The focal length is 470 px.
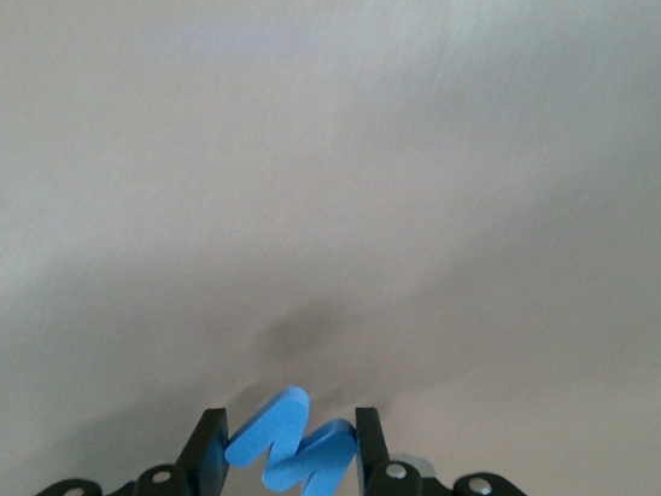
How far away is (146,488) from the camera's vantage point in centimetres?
10.7

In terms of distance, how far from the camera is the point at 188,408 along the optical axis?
19.1cm

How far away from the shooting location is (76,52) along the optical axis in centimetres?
16.7

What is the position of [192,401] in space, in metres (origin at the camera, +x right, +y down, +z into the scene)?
(-0.057, 0.063, 0.190)

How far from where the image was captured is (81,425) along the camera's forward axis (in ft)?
0.62

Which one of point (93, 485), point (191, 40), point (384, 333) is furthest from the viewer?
point (384, 333)

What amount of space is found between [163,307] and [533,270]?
5.94 inches

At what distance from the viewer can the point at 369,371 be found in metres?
0.19

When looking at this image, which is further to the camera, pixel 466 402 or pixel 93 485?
pixel 466 402

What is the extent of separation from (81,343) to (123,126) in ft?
0.29

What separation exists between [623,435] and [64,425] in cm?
24.3

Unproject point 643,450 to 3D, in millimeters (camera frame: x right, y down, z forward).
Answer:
(142, 92, 211)

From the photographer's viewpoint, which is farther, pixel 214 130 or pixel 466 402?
pixel 466 402

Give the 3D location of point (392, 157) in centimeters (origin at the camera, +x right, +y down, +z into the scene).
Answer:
(2.4, -3.5, 18.1)

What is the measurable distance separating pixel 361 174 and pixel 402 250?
3.4cm

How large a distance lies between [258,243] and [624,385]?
17.0cm

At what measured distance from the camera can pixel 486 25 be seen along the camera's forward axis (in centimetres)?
17.7

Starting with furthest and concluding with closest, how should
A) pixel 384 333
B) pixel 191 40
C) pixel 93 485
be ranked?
pixel 384 333 > pixel 191 40 > pixel 93 485

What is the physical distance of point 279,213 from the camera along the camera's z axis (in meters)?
0.18

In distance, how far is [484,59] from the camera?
0.18 m

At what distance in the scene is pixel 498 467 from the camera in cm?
20.6

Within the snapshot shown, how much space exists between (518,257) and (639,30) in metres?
0.10
